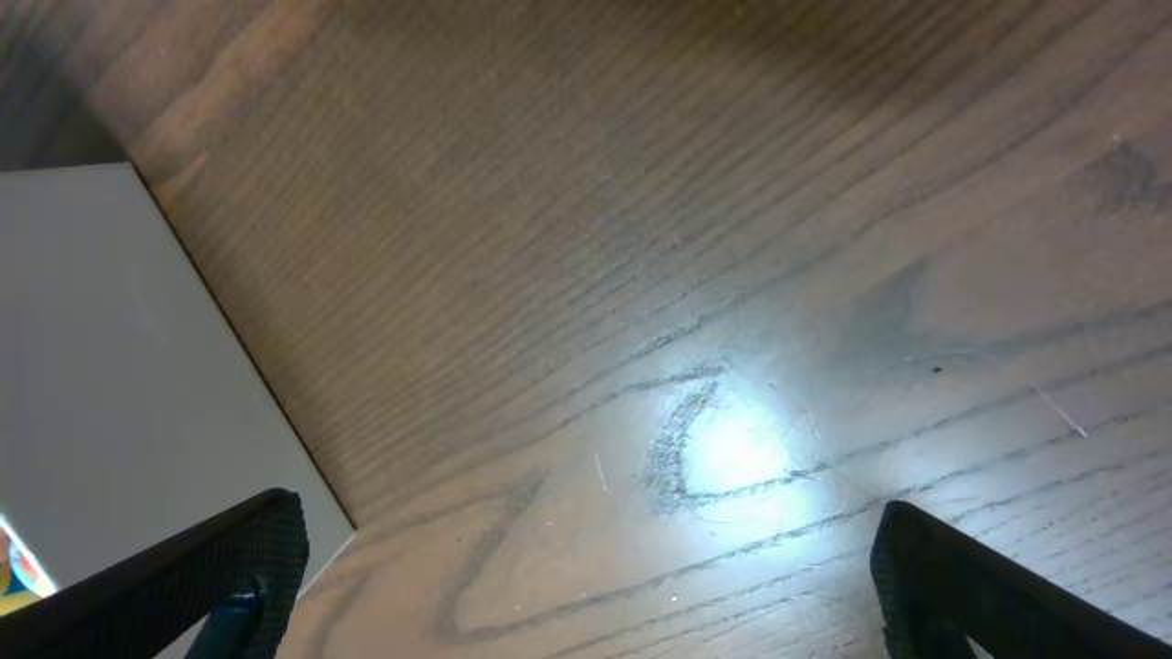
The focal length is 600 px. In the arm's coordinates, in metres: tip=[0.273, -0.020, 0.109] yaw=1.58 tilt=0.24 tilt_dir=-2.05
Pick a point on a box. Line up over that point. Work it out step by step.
Box: at (110, 367)
Going straight down, the gripper lands at: (657, 319)
Gap right in the image ≈ -0.183 m
Gap up in the image ≈ -0.013 m
Image right, in the arm's axes = (cos(yaw), sin(yaw)) = (cos(1.58), sin(1.58)) = (-0.009, 1.000)
Image up, in the arm's axes = (-sin(yaw), cos(yaw)) = (-1.000, -0.009)
Move = gap right · image right + gap up · image up = -0.183 · (-0.009, 1.000) + (-0.013) · (-1.000, -0.009) = (0.015, -0.183) m
Target = tip + move = (0.273, -0.020) + (0.015, -0.183) = (0.288, -0.203) m
Distance to move = √(0.015² + (-0.183)²) = 0.184 m
Lined up already (within 0.02 m)? 0.184 ≥ 0.02, so no
